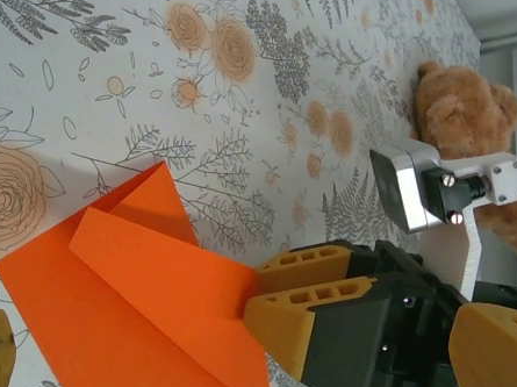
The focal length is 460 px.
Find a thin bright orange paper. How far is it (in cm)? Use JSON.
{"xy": [129, 309], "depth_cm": 21.3}
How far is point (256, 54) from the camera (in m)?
0.31
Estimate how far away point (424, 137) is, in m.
0.51
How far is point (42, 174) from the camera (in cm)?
19.5
